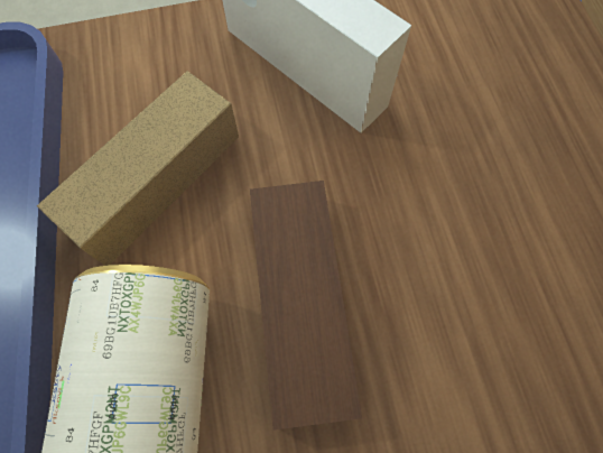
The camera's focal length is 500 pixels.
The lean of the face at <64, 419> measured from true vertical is 60°.
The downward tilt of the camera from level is 71°.
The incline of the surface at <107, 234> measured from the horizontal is 90°.
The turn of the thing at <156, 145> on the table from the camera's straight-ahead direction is 40°.
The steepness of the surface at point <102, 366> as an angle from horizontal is 4°.
